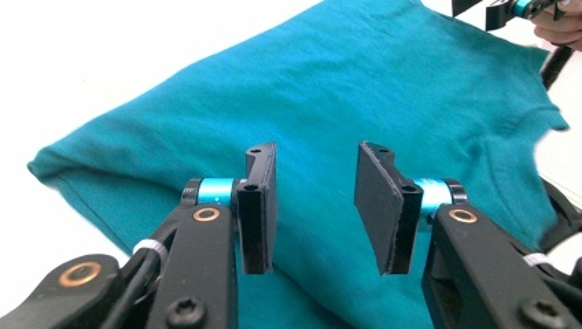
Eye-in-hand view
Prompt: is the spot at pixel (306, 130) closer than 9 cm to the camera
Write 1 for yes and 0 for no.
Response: 0

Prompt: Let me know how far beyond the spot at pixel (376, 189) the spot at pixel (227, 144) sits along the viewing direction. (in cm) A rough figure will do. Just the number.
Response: 8

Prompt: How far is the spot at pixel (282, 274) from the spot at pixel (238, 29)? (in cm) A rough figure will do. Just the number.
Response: 21

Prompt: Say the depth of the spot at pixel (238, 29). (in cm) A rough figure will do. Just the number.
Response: 26

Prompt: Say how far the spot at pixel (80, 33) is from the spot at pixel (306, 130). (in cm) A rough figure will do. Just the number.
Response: 18

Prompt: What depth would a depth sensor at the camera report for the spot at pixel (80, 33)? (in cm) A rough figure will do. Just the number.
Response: 22

